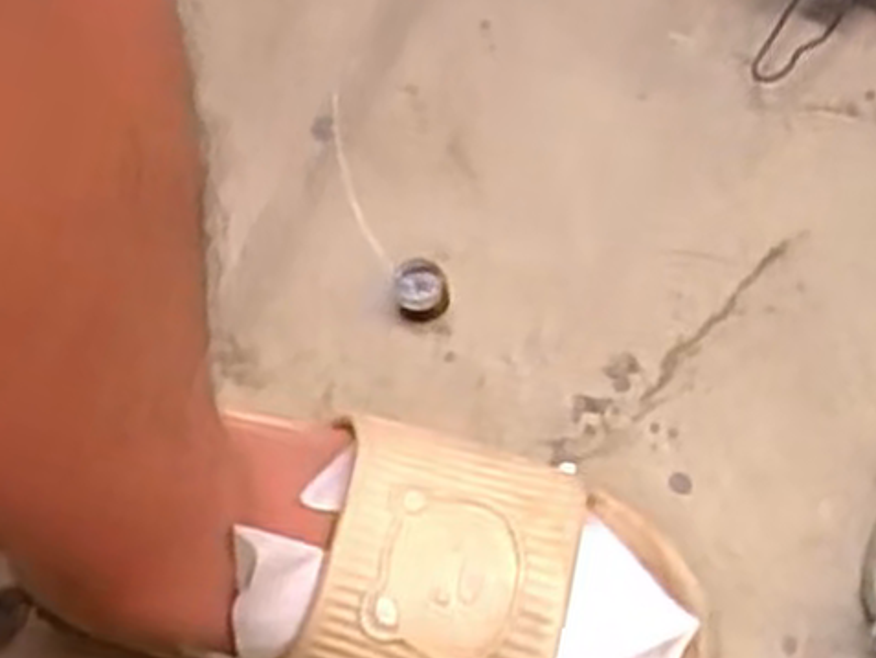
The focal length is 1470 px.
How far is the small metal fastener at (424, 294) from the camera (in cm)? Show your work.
Edges: (421, 257), (421, 324)
True size ≈ 2.9 cm
Size in the image = 324 - 257 = 67 px
Distance = focal length × true size / size in the image = 1470 × 2.9 / 67 = 63.6 cm
